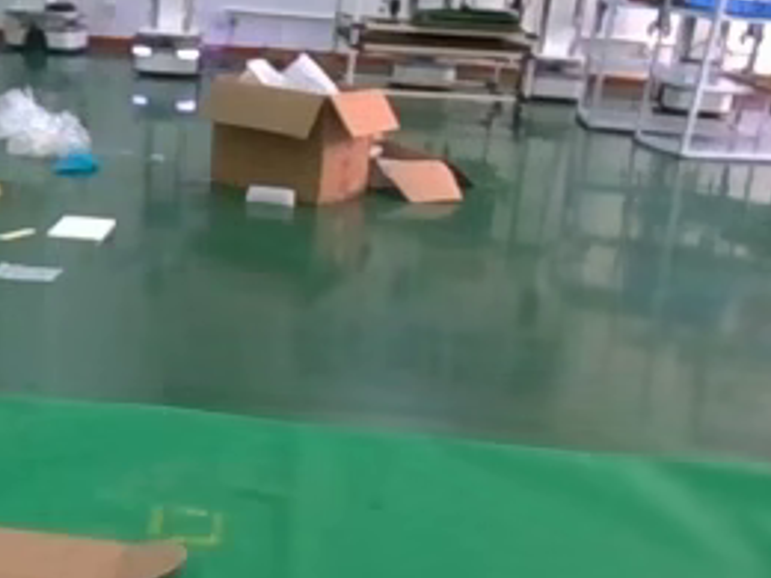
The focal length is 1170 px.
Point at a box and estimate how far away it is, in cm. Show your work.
Position in the image: (292, 140)
Opposite edges: (214, 135), (367, 149)
Size in the image = sqrt((367 - 214)^2 + (149 - 135)^2) = 154 px
True size ≈ 54.6 cm
Distance from the camera = focal length * true size / size in the image = 1170 * 54.6 / 154 = 414.8 cm
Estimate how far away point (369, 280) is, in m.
3.459
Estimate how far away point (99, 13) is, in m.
5.813
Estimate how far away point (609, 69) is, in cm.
544.5
